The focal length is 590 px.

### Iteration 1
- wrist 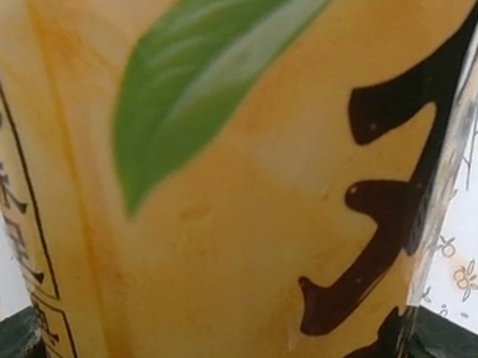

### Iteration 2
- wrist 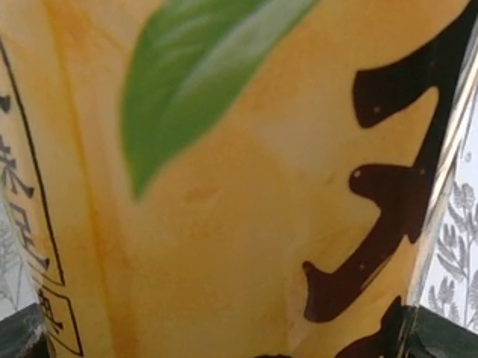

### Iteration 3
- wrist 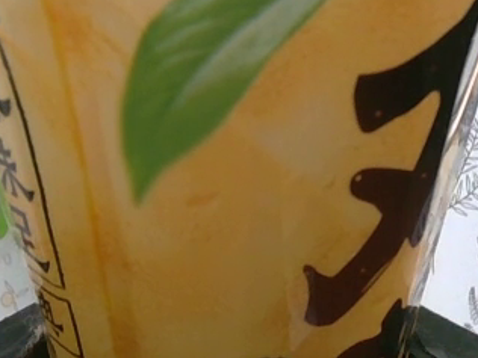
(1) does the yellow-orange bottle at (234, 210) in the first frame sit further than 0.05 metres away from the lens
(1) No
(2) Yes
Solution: (2)
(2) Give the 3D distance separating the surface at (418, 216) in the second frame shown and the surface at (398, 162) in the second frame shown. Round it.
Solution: 0.01 metres
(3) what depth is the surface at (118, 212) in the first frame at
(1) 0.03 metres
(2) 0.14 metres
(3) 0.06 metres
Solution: (3)
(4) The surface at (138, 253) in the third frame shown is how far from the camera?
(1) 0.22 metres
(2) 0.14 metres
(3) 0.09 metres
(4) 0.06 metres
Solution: (4)
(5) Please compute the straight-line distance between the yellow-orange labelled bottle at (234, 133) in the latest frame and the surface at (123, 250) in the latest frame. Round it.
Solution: 0.02 metres
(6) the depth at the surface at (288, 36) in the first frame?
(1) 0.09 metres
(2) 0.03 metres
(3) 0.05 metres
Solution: (3)
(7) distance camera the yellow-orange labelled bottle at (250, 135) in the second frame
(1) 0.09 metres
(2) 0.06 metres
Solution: (2)
